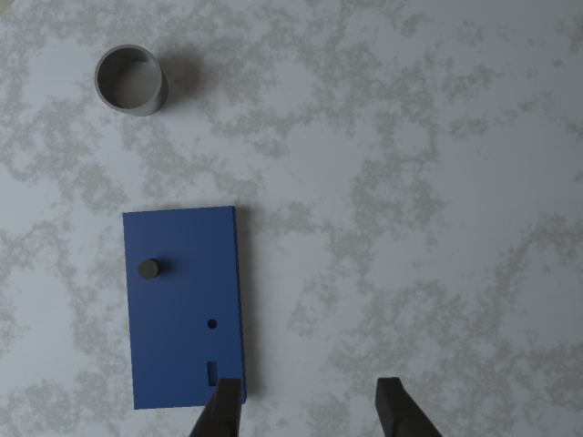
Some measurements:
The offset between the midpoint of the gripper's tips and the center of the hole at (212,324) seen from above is 61 millimetres.
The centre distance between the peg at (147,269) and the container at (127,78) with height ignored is 121 millimetres.
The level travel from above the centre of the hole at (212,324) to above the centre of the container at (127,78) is 165 millimetres.
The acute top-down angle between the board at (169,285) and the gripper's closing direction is 86 degrees.
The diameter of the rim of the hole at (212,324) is 7 millimetres.
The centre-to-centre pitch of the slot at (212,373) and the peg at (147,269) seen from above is 79 millimetres.
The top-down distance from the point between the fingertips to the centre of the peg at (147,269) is 105 millimetres.
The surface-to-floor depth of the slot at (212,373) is 3 millimetres.
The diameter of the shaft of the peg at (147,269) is 13 millimetres.
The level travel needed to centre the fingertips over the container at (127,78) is 189 millimetres.
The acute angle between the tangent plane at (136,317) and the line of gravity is 90 degrees.
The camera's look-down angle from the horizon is 89 degrees.
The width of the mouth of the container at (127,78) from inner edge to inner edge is 39 millimetres.
